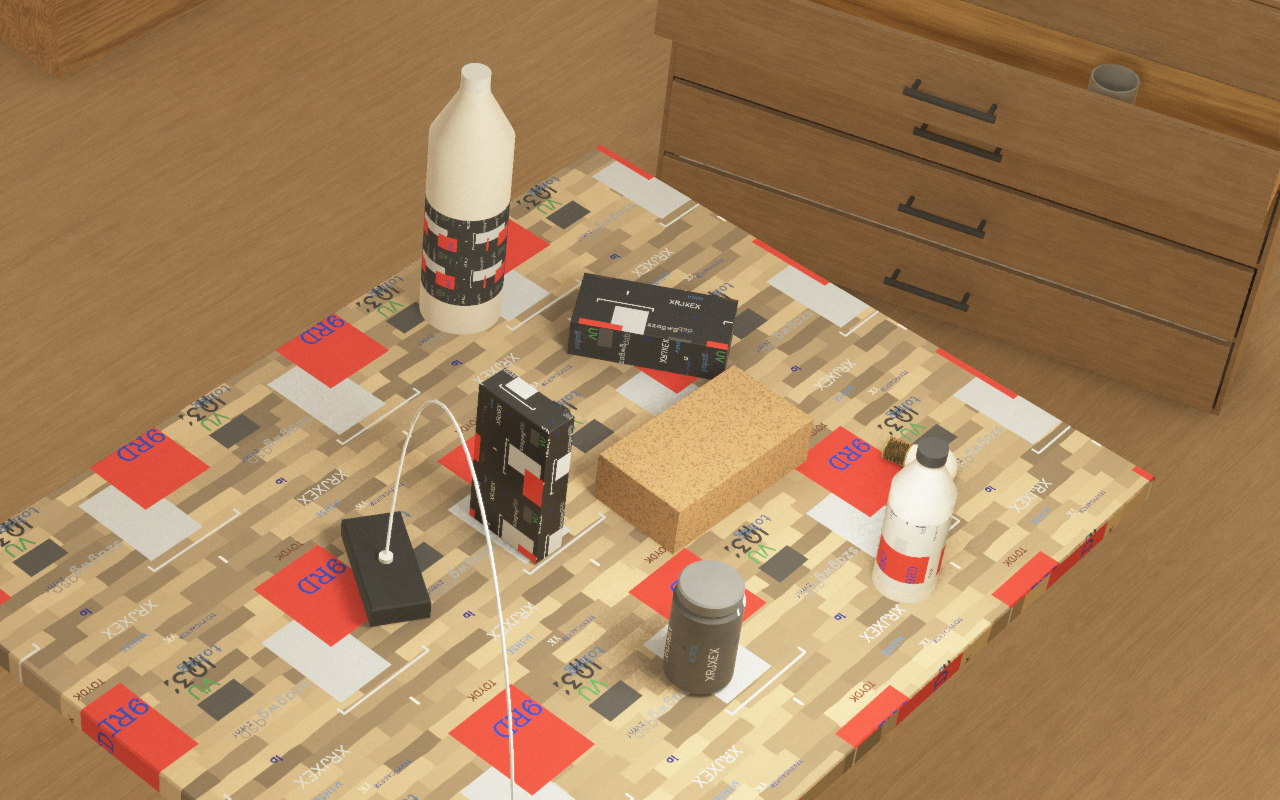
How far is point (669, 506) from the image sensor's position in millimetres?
2808

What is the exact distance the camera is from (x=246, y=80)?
4526mm

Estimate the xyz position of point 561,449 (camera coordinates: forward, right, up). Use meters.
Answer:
(2.730, -0.074, -0.047)

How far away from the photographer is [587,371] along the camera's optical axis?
302.9cm

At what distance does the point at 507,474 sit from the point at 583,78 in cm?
193.1

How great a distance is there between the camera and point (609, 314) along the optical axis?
3029mm

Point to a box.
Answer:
[652,326]

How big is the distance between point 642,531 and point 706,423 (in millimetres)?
131

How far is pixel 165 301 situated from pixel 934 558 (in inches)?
65.78

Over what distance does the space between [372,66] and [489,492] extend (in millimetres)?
1900

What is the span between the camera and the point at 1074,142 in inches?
150.47

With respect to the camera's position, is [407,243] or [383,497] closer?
[383,497]

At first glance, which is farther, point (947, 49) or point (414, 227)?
point (414, 227)

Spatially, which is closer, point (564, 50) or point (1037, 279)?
point (1037, 279)

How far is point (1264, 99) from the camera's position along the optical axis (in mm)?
3880

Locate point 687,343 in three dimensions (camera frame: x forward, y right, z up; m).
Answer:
(3.009, 0.050, 0.059)

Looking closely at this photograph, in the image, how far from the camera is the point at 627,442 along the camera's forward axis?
2866 mm

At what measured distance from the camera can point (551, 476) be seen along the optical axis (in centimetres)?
274.3
